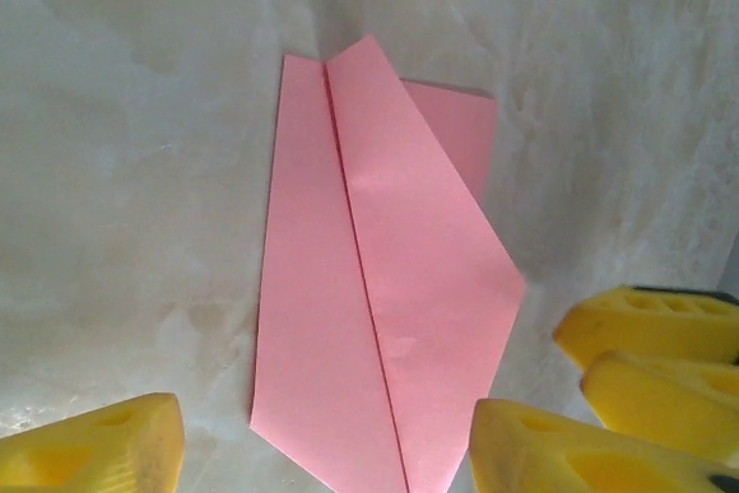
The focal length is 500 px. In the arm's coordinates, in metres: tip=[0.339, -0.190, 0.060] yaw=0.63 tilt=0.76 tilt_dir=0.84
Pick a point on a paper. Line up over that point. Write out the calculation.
Paper: at (391, 288)
Going straight down, the gripper lands at: (204, 335)
Offset right in the image ≈ 0.063 m
Offset up in the image ≈ -0.002 m
Image right, in the arm's axes = (cos(yaw), sin(yaw)) = (cos(0.63), sin(0.63)) = (0.808, 0.589)
Image up, in the arm's axes = (-sin(yaw), cos(yaw)) = (-0.589, 0.808)
Move = offset right · image right + offset up · image up = 0.063 · (0.808, 0.589) + (-0.002) · (-0.589, 0.808) = (0.052, 0.035) m
Target = tip + move = (0.339, -0.190) + (0.052, 0.035) = (0.391, -0.155) m
Distance to move = √(0.052² + 0.035²) = 0.063 m
Lined up before moving (within 0.02 m)? 0.063 ≥ 0.02, so no
